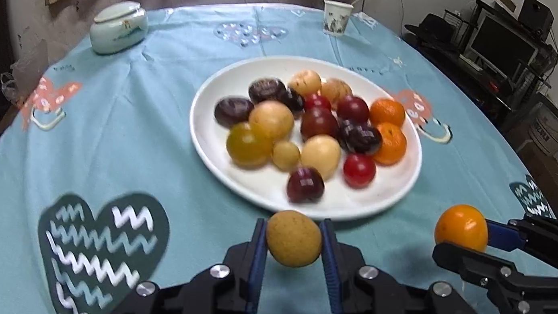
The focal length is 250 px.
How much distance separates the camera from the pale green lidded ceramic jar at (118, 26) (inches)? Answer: roughly 13.1 in
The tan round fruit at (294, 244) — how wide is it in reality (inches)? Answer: roughly 1.0 in
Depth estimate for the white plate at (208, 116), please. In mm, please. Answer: roughly 250 mm
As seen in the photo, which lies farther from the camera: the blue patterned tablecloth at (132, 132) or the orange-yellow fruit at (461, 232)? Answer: the blue patterned tablecloth
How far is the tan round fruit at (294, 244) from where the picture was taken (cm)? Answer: roughly 10.3 cm
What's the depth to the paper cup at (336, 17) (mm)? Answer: roughly 504 mm
